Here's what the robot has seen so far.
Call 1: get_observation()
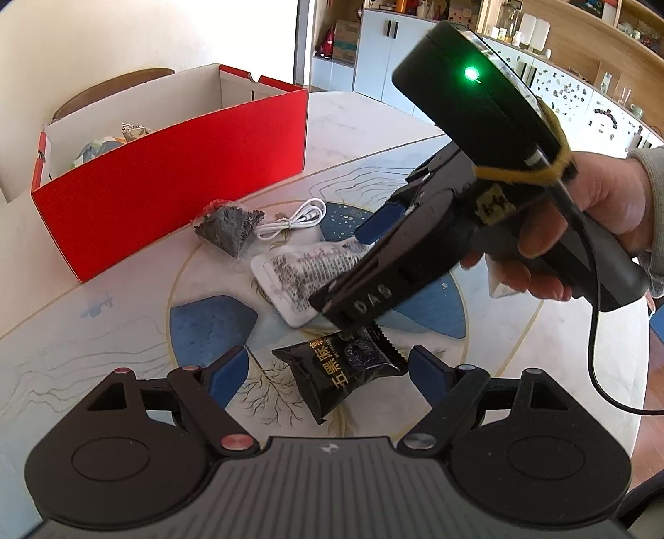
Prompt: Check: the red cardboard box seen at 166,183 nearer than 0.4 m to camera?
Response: Yep.

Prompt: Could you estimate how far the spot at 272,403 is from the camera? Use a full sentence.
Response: The distance between the lens and the spot at 272,403 is 0.186 m.

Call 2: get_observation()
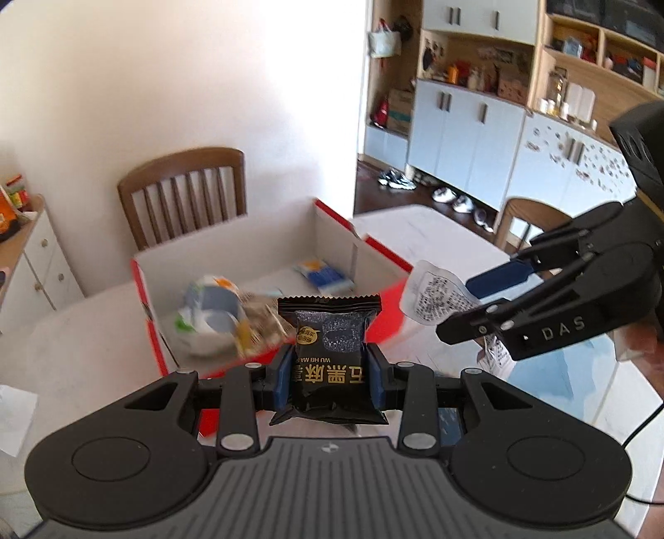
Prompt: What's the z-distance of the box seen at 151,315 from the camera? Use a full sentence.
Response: From the viewpoint of this photo, the box seen at 151,315 is 0.277 m away.

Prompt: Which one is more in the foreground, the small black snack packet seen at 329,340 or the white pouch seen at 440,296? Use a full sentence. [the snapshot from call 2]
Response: When the small black snack packet seen at 329,340 and the white pouch seen at 440,296 are compared by distance to the camera, the closer is the small black snack packet.

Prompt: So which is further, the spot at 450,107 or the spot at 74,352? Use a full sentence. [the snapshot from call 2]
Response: Checking the spot at 450,107 against the spot at 74,352, the farther from the camera turns out to be the spot at 450,107.

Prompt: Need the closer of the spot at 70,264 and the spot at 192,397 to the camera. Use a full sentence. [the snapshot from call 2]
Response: Between the spot at 192,397 and the spot at 70,264, the nearer to the camera turns out to be the spot at 192,397.

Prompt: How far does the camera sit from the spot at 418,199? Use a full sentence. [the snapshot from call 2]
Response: Relative to the camera, the spot at 418,199 sits at a depth of 2.499 m.

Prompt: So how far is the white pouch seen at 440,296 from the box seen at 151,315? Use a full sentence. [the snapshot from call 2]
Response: The real-world distance between the white pouch seen at 440,296 and the box seen at 151,315 is approximately 0.268 m.

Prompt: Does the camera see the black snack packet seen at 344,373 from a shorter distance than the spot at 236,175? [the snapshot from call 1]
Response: Yep.

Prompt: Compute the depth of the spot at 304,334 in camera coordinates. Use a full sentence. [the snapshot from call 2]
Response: Relative to the camera, the spot at 304,334 sits at a depth of 0.137 m.

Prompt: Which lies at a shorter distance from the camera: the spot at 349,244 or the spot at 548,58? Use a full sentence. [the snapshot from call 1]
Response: Between the spot at 349,244 and the spot at 548,58, the one that comes first in depth is the spot at 349,244.

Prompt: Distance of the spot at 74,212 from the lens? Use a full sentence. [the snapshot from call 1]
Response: Seen from the camera, the spot at 74,212 lies at a depth of 0.182 m.

